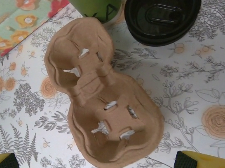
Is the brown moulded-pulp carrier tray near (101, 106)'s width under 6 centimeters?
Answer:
no
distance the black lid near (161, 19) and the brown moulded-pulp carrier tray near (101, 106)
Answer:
About 14.5 centimeters.
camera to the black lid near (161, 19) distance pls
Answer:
Its depth is about 21.4 centimeters.
